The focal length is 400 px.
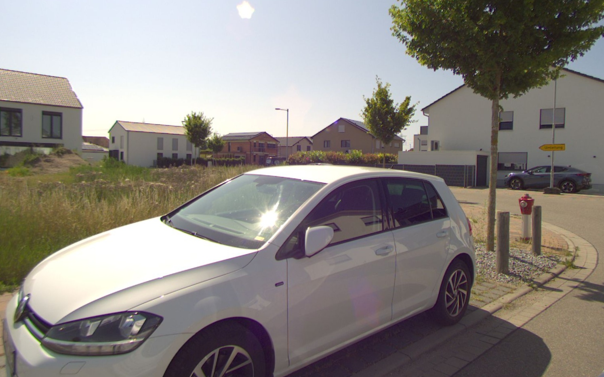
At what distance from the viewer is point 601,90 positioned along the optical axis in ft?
82.5

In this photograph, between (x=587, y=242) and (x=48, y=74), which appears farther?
(x=48, y=74)

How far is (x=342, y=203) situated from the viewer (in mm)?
4785

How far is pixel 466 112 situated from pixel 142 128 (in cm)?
5591

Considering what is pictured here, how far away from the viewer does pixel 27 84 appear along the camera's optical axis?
1461 inches

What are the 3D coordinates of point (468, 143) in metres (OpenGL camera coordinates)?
(12.79, 3.31, -30.86)

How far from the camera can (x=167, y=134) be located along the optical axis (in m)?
71.7

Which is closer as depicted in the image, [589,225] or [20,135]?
[589,225]

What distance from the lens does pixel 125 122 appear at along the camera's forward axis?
228ft

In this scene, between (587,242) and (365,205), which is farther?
(587,242)

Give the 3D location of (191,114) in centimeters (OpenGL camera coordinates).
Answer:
(-984, 639, -3529)

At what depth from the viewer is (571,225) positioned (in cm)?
1130

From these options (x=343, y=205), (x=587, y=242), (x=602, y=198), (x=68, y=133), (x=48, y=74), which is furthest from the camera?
(x=48, y=74)

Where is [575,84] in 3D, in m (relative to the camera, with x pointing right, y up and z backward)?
(17.71, 6.46, -26.04)

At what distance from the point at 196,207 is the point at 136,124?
73230mm

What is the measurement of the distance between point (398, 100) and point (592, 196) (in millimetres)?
10570

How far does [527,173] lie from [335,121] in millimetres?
50547

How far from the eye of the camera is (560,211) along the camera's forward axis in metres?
14.6

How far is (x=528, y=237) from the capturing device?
27.4ft

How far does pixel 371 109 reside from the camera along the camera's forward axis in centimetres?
2021

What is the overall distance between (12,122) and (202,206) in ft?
143

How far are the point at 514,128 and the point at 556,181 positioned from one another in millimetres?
7090

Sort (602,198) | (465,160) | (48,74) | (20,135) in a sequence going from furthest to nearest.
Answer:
(48,74) → (20,135) → (465,160) → (602,198)
